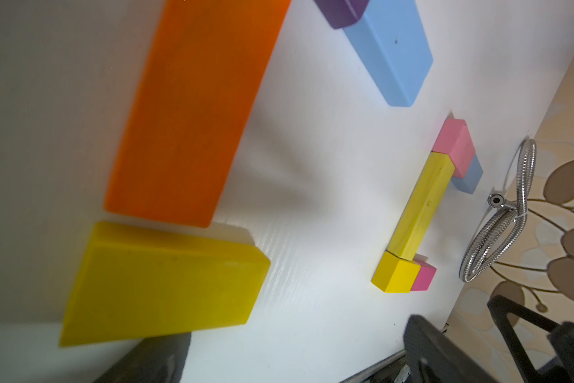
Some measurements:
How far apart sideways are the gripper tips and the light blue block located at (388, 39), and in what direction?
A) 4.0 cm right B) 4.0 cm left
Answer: A
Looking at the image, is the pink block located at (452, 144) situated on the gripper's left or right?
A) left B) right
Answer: B
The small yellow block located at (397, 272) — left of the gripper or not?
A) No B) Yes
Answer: A
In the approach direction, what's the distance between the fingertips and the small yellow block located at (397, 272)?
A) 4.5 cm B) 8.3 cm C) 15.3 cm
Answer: B
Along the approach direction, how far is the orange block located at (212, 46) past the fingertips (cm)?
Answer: 1.0 cm
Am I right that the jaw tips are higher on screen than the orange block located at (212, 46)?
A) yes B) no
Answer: B
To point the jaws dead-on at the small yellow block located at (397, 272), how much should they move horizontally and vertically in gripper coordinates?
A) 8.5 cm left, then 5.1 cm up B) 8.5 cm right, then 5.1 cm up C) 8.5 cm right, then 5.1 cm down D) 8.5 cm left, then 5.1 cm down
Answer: C
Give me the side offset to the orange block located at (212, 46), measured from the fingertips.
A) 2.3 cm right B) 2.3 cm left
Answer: B
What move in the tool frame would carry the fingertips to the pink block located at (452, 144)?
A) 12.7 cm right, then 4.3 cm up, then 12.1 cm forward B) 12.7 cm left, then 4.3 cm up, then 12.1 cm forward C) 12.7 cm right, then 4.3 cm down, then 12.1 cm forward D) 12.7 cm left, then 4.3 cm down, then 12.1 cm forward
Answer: A
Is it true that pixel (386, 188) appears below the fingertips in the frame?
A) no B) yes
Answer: A
